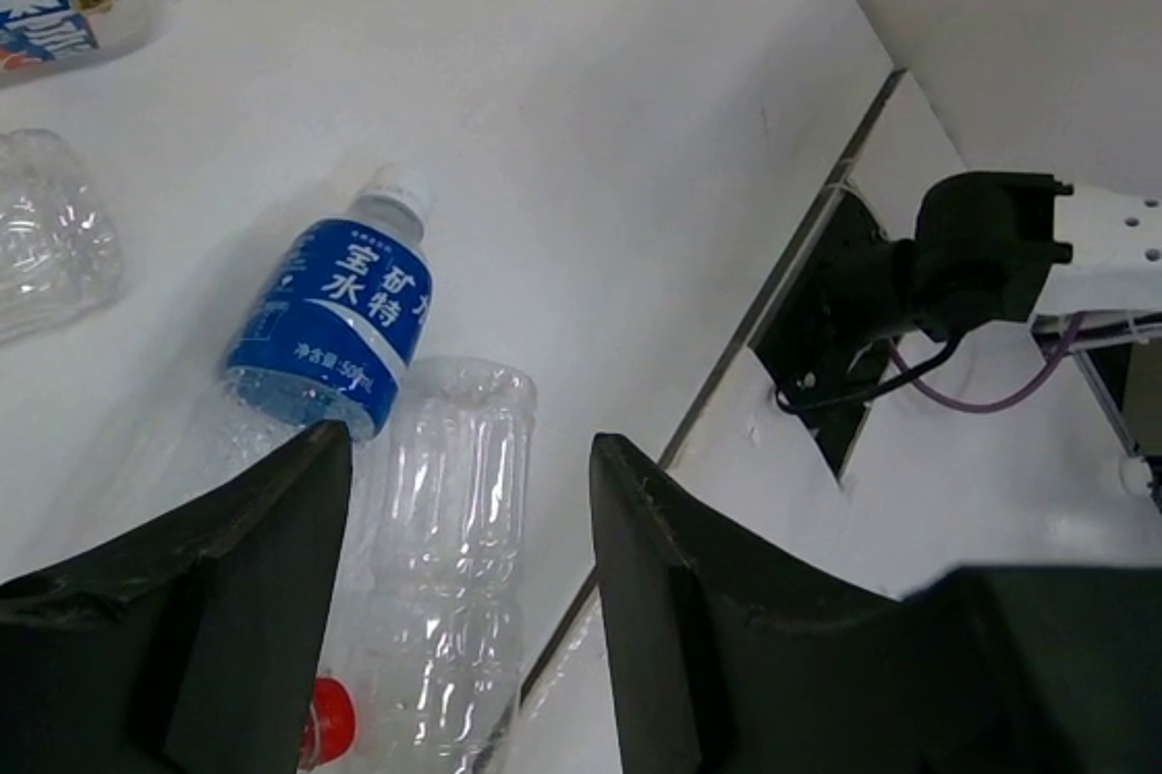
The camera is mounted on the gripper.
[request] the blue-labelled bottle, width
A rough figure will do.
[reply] I'd estimate 59 mm.
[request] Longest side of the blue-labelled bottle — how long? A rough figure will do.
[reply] Maybe 117 mm.
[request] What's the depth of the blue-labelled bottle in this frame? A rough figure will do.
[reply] Estimated at 289 mm.
